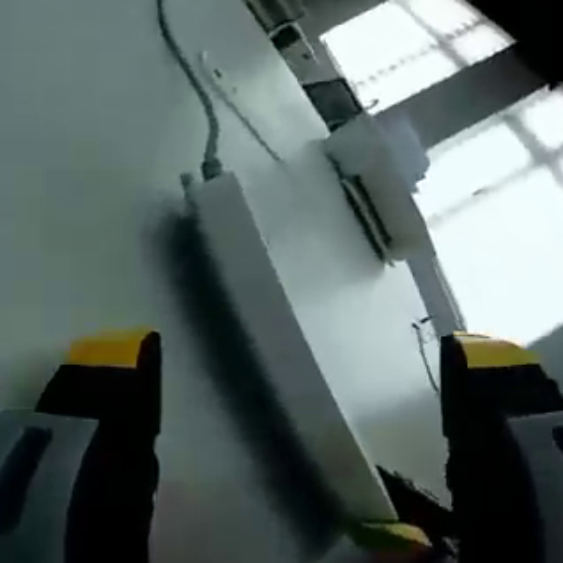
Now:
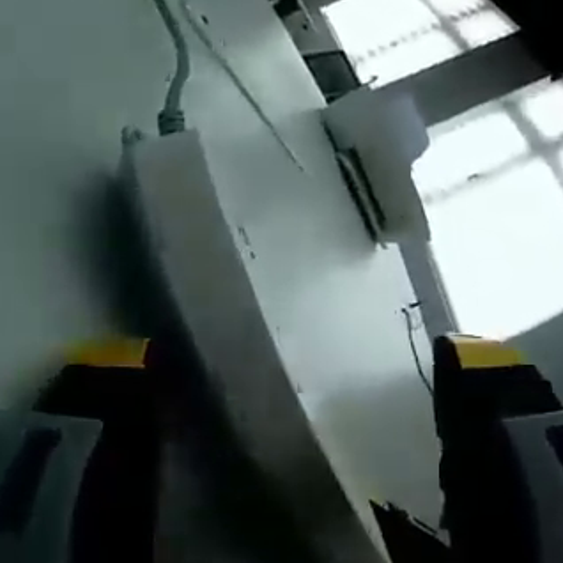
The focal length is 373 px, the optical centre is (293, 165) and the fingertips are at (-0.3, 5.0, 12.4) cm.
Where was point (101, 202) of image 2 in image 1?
[171, 238]
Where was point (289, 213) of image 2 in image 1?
[302, 240]
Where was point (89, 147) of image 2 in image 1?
[145, 192]
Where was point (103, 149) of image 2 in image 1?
[159, 192]
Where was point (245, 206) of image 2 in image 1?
[268, 236]
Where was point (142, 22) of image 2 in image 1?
[166, 79]
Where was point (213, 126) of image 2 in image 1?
[232, 165]
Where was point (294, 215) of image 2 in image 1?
[307, 241]
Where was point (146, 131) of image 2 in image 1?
[195, 177]
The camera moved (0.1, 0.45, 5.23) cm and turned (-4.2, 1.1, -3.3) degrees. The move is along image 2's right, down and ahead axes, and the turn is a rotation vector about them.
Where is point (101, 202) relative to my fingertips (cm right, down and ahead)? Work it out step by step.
In image 1: (171, 238)
Lens distortion: too large to triangulate
Depth by eye ≈ 13.0 cm
Right of the camera ≈ -7.4 cm
Down from the camera ≈ 1.4 cm
From the fingertips = (right, down, depth) - fingertips = (-7.4, 1.4, 13.0) - (-0.3, 5.0, 12.4) = (-7.1, -3.6, 0.6) cm
If I closed now, would that point be between the fingertips? no
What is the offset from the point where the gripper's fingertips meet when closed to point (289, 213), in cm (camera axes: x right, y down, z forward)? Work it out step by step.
In image 1: (302, 240)
Lens distortion: small
Without the rotation = (302, 240) rotated by (4.2, -1.1, 3.3) degrees = (291, 212)
Parallax in x = 291 - 289 = 2 px, too small to triangulate
Depth by eye ≈ 35.9 cm
Right of the camera = (x - centre x) * depth / focal length = (289 - 293) * 35.9 / 373 = -0.4 cm
Down from the camera = (y - centre y) * depth / focal length = (213 - 165) * 35.9 / 373 = 4.6 cm
From the fingertips = (right, down, depth) - fingertips = (-0.4, 4.6, 35.9) - (-0.3, 5.0, 12.4) = (-0.1, -0.4, 23.5) cm
If I closed now, would that point be between the fingertips? no
